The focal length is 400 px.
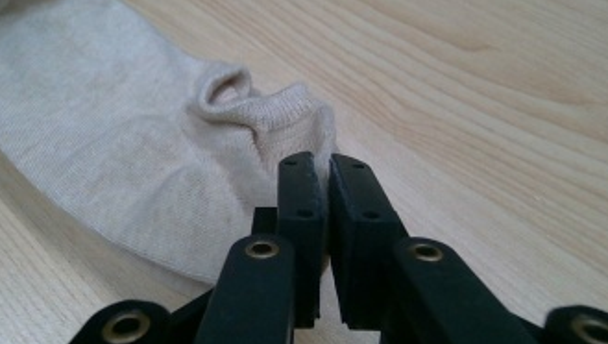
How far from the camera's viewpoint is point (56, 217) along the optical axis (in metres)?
0.13

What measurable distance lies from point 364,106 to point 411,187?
0.04m

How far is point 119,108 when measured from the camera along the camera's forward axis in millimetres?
148

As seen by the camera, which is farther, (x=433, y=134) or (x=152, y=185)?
(x=433, y=134)

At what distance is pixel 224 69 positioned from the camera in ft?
0.53

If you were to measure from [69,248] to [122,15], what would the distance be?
0.10m

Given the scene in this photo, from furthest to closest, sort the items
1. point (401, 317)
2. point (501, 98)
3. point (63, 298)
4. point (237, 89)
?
point (501, 98)
point (237, 89)
point (63, 298)
point (401, 317)

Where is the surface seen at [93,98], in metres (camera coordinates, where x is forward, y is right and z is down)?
(0.149, -0.080, -0.028)

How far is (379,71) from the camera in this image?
0.19 m

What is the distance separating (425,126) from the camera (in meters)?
0.17

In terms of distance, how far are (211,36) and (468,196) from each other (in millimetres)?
137

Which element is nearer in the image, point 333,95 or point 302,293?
point 302,293

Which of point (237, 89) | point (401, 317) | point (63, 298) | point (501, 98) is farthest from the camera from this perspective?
point (501, 98)

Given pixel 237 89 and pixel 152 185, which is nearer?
pixel 152 185

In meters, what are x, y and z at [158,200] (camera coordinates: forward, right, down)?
(0.120, -0.044, 0.009)

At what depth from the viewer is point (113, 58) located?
160mm

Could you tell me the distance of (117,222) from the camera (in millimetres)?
119

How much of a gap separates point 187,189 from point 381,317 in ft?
0.23

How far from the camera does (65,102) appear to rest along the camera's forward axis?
147 mm

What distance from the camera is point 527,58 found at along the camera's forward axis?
20.3 centimetres

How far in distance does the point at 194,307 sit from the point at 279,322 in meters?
0.02

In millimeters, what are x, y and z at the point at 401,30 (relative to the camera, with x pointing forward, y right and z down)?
(207, 50, -72)

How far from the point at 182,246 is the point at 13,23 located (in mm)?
125
